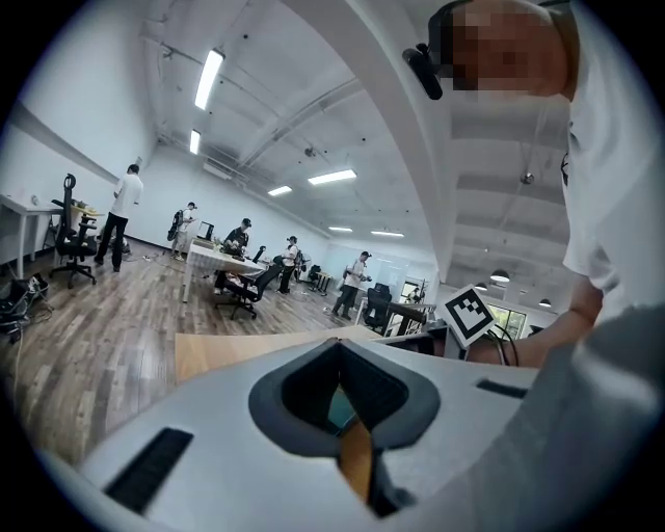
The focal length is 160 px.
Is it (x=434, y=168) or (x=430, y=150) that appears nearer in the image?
(x=430, y=150)

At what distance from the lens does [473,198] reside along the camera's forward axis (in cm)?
275.9

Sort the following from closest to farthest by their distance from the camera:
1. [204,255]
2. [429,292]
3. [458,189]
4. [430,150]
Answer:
[430,150]
[204,255]
[458,189]
[429,292]

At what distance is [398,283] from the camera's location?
5.283 m

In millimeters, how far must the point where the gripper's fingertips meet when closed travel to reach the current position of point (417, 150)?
1324

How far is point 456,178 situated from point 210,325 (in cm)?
488.3

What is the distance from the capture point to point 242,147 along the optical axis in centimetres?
315.6

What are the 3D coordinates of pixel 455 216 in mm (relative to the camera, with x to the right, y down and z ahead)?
(3361, -1274, 3601)

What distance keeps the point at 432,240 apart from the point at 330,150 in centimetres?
283.4

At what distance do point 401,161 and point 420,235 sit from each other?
3556mm

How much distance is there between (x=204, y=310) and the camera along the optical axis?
5.691 ft

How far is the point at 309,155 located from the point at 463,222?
14.341 feet

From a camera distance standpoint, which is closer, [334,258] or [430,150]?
[430,150]

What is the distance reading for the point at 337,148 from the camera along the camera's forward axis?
291.2 cm

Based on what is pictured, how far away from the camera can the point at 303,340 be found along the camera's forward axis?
710 mm

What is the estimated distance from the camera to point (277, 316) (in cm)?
254.8

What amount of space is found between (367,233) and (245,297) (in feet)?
15.873

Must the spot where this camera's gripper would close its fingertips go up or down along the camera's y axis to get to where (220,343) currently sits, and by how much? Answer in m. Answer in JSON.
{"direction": "down", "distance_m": 0.229}

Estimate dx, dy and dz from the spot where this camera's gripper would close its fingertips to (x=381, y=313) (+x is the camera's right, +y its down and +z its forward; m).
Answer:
(0.861, 0.872, 2.597)

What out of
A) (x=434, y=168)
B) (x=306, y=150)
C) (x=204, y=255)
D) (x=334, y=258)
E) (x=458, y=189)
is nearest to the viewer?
(x=434, y=168)

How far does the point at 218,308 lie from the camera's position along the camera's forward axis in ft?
6.505

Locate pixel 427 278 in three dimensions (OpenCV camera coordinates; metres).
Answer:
(3.300, 0.581, 5.034)

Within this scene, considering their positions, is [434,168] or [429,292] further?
[429,292]

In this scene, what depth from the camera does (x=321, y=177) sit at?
2.856 metres

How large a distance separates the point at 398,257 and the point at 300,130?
189.64 inches

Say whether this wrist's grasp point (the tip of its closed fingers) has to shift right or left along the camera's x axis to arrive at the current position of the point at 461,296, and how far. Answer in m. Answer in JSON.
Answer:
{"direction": "right", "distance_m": 0.159}

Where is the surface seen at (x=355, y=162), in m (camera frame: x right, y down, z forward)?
(0.502, -2.315, 3.238)
